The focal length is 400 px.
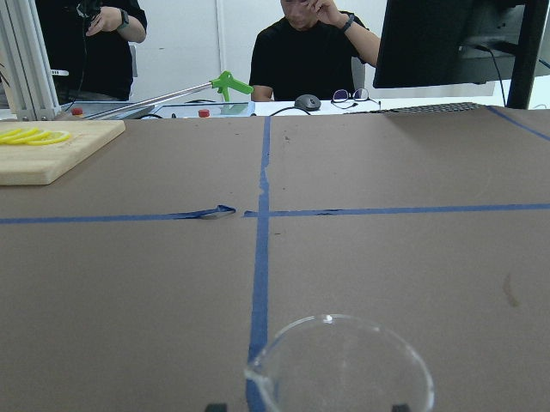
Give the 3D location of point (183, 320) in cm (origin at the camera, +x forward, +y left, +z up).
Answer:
(23.8, 5.5, -7.0)

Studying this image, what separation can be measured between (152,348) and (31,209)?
0.248m

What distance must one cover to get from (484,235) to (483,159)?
20.8 centimetres

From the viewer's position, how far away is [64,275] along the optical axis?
0.283 m

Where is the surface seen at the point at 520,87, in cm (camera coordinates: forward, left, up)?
(76.2, -47.0, 22.7)

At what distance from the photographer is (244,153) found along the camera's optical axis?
532 millimetres

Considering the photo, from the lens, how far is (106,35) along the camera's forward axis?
1.567 metres

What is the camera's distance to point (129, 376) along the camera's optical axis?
0.201 metres

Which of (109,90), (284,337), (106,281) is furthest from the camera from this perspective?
(109,90)

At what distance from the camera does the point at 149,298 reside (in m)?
0.258

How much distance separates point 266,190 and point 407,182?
0.500ft

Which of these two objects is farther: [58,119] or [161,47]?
[161,47]

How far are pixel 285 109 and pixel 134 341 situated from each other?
1.097 metres

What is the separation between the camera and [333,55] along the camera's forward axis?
5.305 ft

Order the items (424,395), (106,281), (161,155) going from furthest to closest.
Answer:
(161,155), (106,281), (424,395)

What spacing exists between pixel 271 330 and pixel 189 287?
0.069 meters

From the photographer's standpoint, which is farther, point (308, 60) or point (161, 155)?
point (308, 60)

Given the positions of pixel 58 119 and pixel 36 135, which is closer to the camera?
pixel 36 135

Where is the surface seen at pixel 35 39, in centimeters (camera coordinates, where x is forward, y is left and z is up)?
(63.6, 38.6, 26.5)

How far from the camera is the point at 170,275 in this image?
280 mm

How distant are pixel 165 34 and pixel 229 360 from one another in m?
2.522

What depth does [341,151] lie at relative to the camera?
0.528 meters

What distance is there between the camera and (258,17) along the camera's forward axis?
7.777 feet
